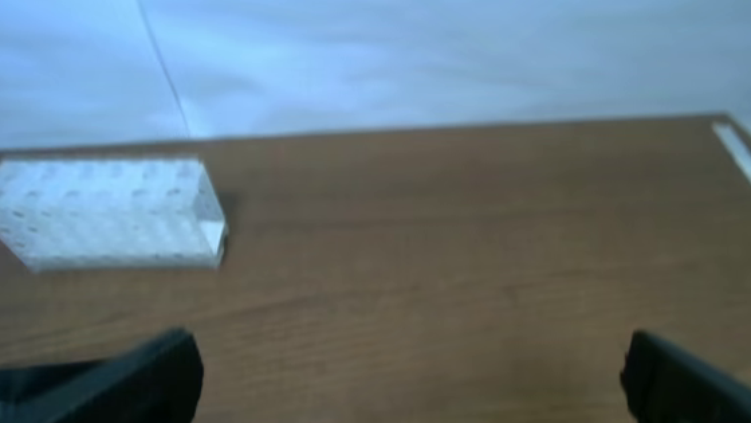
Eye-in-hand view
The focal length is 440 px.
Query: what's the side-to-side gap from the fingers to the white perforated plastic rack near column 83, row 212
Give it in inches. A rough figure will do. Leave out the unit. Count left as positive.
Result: +12
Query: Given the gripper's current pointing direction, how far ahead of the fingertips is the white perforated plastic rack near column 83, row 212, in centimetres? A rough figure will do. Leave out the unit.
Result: 24
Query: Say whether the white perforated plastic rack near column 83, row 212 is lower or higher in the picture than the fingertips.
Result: higher
